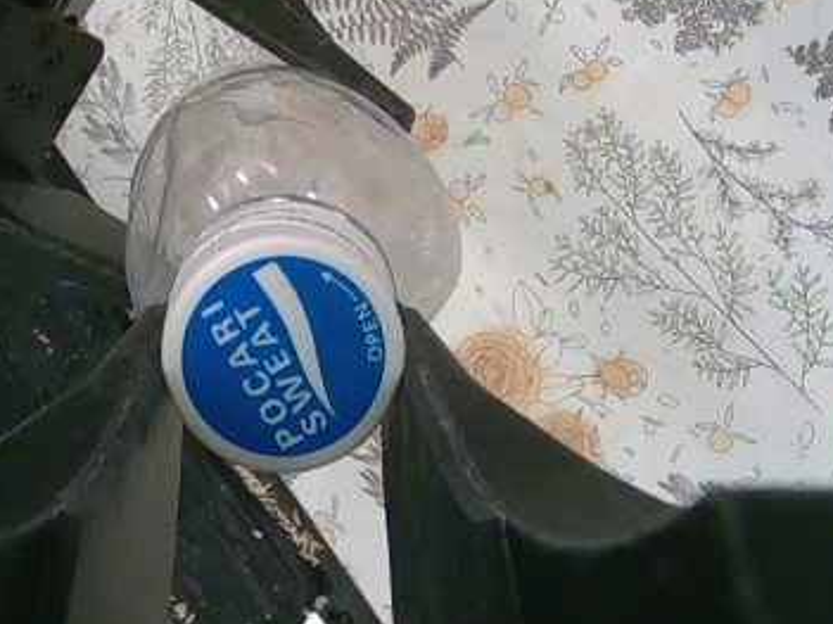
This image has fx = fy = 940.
* **the floral table cloth at [720, 55] L-R distance from jaws:** Right by 0.19 m.
* **the floral table cloth at [720, 55] depth:** 0.41 m.
